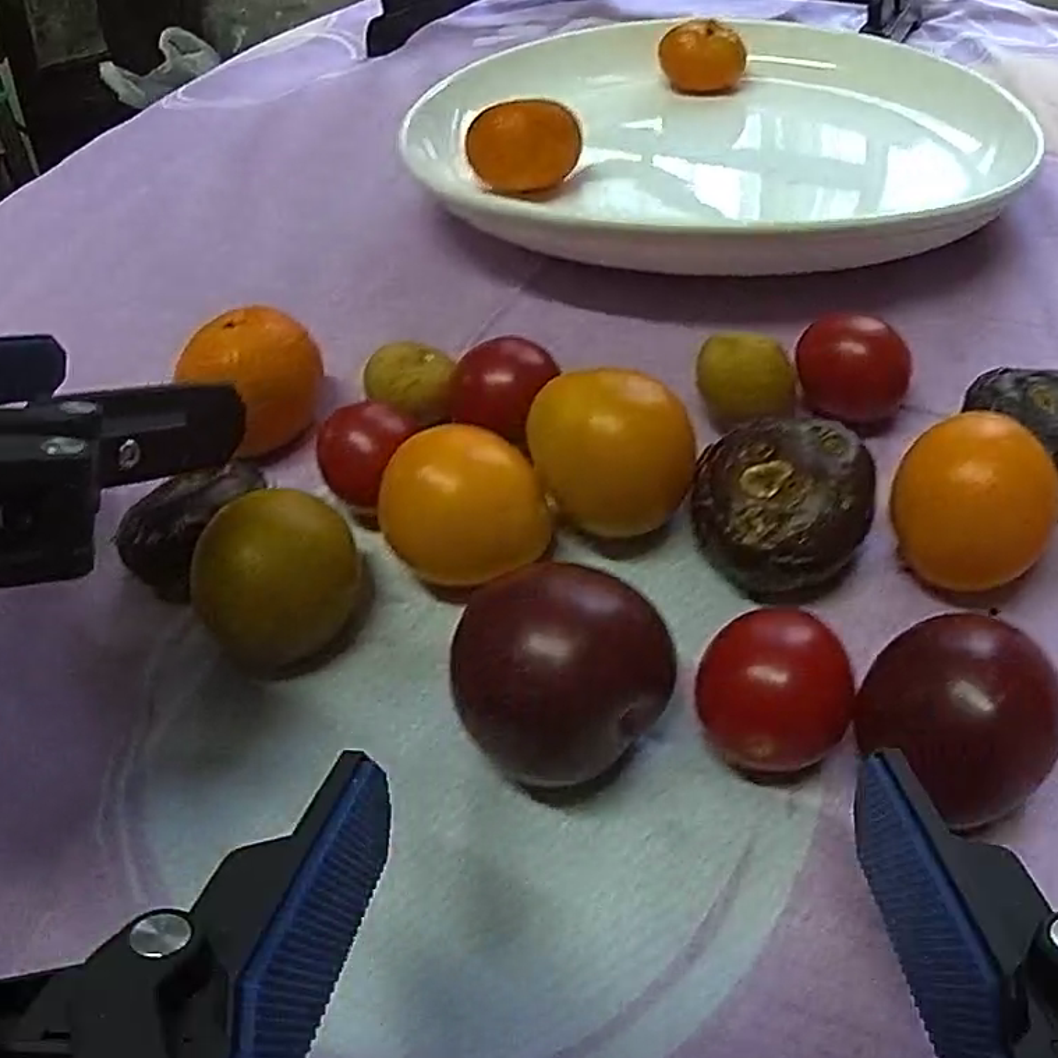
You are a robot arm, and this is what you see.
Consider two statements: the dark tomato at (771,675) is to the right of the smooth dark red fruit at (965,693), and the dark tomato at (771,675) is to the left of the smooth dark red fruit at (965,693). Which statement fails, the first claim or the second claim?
The first claim.
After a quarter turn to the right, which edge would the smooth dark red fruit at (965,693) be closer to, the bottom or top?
Bottom.
